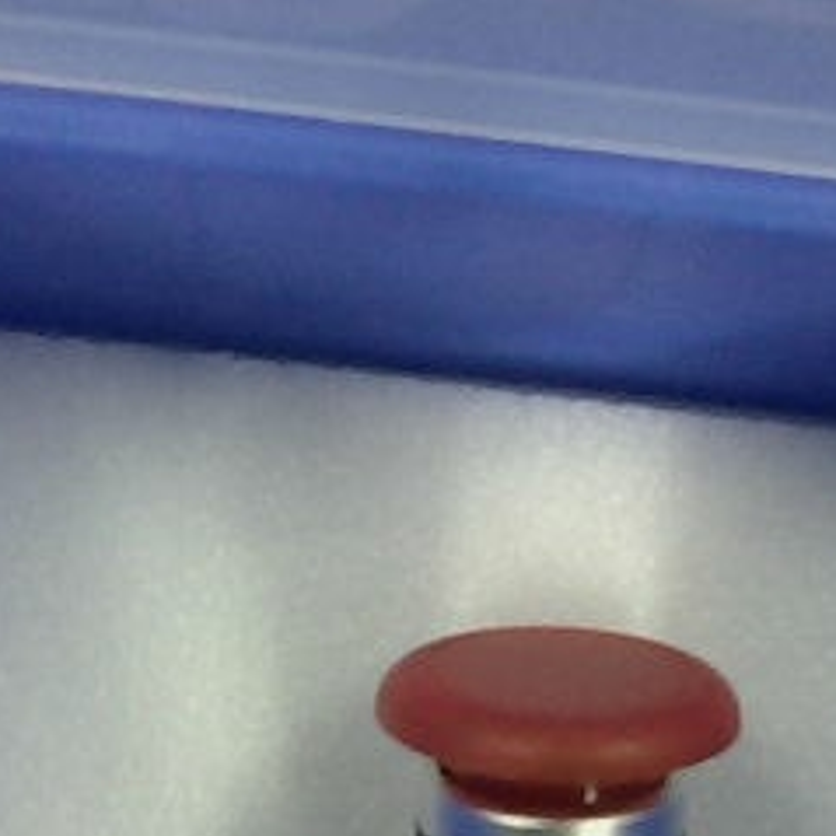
Q: Give me the depth of the red round-topped button at x=543, y=718. A rough figure will do. Say it as you would aloud.
A: Sixteen centimetres.
Q: how long is the red round-topped button at x=543, y=718
A rough figure will do. Say it as you would aloud.
A: Four centimetres.
